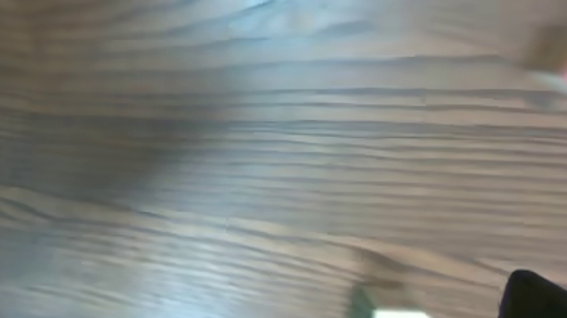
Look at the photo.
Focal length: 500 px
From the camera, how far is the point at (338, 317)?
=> 31.6 cm.
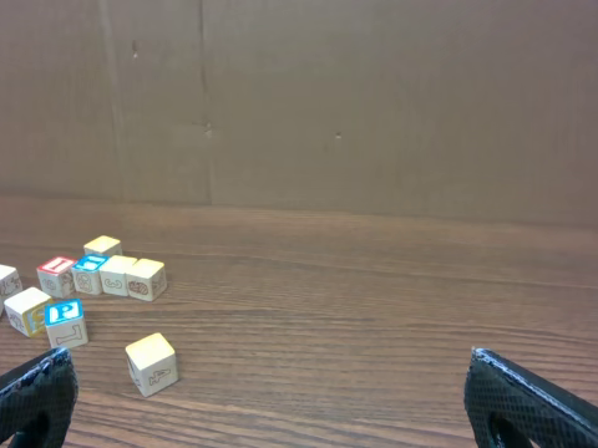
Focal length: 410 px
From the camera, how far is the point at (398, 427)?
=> 29.7 cm.
